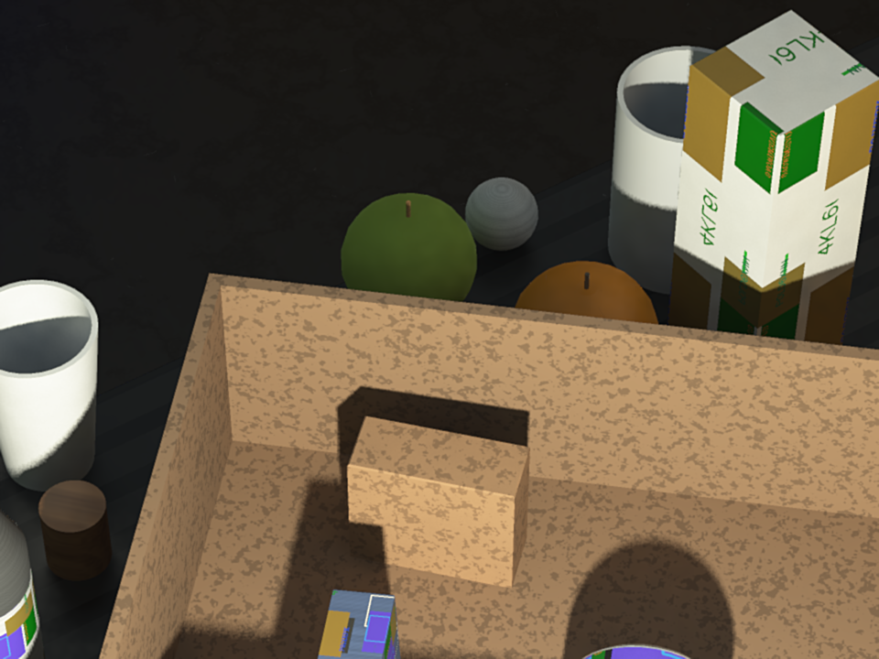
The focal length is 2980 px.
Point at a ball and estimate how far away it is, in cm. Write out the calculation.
Position in the image: (501, 213)
Endpoints: (475, 239), (527, 188)
Apparent size = sqrt((527 - 475)**2 + (239 - 188)**2) = 73 px
Actual size ~ 3.9 cm
Distance from the camera = focal length * actual size / apparent size = 2980 * 3.9 / 73 = 159.2 cm
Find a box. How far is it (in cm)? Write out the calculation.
Position in the image: (438, 502)
Endpoints: (348, 485), (526, 519)
Apparent size = sqrt((526 - 348)**2 + (519 - 485)**2) = 181 px
Actual size ~ 9.0 cm
Distance from the camera = focal length * actual size / apparent size = 2980 * 9.0 / 181 = 148.2 cm
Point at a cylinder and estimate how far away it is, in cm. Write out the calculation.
Position in the image: (75, 530)
Endpoints: (68, 480), (82, 579)
Apparent size = sqrt((82 - 68)**2 + (579 - 480)**2) = 100 px
Actual size ~ 5.0 cm
Distance from the camera = focal length * actual size / apparent size = 2980 * 5.0 / 100 = 149.0 cm
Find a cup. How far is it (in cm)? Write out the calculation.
Position in the image: (51, 399)
Endpoints: (48, 281), (48, 488)
Apparent size = 488 - 281 = 207 px
Actual size ~ 10.9 cm
Distance from the camera = focal length * actual size / apparent size = 2980 * 10.9 / 207 = 156.9 cm
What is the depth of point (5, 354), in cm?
150.8
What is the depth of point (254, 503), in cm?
151.5
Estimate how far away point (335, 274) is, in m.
2.685
